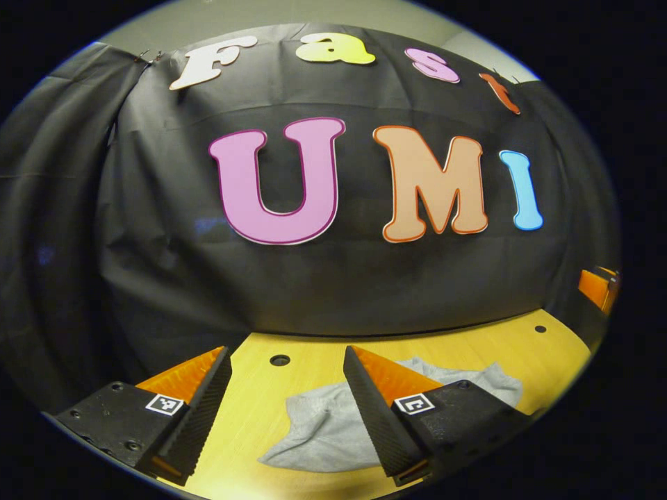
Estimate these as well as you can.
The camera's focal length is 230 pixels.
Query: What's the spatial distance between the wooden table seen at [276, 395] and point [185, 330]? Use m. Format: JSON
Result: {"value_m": 0.333}
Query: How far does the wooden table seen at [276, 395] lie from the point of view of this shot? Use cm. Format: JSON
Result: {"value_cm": 35.8}
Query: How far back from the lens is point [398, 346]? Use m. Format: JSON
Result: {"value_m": 0.542}
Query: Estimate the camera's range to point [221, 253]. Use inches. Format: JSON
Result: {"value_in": 18.1}
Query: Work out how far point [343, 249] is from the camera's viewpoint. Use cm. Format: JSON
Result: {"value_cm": 47.3}
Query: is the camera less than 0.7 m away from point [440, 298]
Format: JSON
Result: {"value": true}
